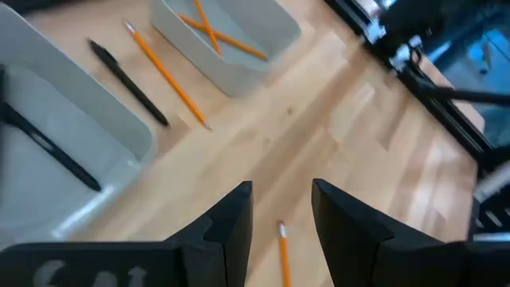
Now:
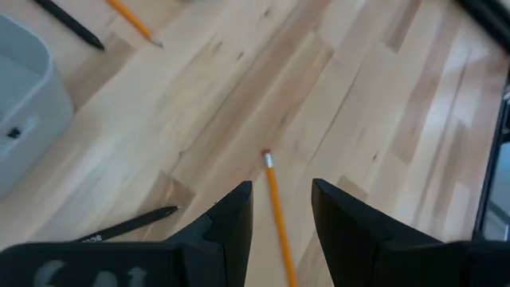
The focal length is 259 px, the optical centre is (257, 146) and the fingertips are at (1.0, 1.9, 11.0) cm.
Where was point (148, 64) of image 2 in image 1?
[199, 141]
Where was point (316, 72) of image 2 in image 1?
[324, 160]
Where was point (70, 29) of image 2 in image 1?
[148, 110]
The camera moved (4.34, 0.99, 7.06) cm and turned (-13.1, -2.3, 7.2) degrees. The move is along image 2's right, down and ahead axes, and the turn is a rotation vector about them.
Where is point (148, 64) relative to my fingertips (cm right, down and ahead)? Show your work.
Match in image 1: (199, 141)
Lens distortion: small
Without the rotation = (199, 141) rotated by (13.1, 2.3, -7.2) degrees = (204, 88)
Disparity in x = 204 - 148 = 56 px
Pixels from centre = 204 - 257 = -53 px
Depth = (focal length * move right - pixels from centre * move ahead) / disparity = (259 * 4.34 - (-53) * 7.06) / 56 = (1124.06 - (-374.18)) / 56 = 1498.24 / 56 = 26.8 cm
Right of the camera = (x - centre x) * depth / focal length = (148 - 257) * 26.8 / 259 = -11.3 cm
Down from the camera = (y - centre y) * depth / focal length = (64 - 146) * 26.8 / 259 = -8.5 cm
Offset = (right, down, depth) - fingertips = (-11.3, -8.5, 26.8) - (1.0, 1.9, 11.0) = (-12.3, -10.4, 15.8) cm
Between the fingers? no
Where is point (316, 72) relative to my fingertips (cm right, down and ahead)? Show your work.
Match in image 1: (324, 160)
Lens distortion: small
Without the rotation = (324, 160) rotated by (13.1, 2.3, -7.2) degrees = (334, 91)
Disparity in y = 91 - 72 = 19 px
Pixels from centre = 91 - 146 = -55 px
Depth = (focal length * move down - pixels from centre * move ahead) / disparity = (259 * 0.99 - (-55) * 7.06) / 19 = (256.41 - (-388.3)) / 19 = 644.71 / 19 = 33.9 cm
Right of the camera = (x - centre x) * depth / focal length = (316 - 257) * 33.9 / 259 = 7.7 cm
Down from the camera = (y - centre y) * depth / focal length = (72 - 146) * 33.9 / 259 = -9.7 cm
Offset = (right, down, depth) - fingertips = (7.7, -9.7, 33.9) - (1.0, 1.9, 11.0) = (6.7, -11.6, 22.9) cm
Between the fingers? no
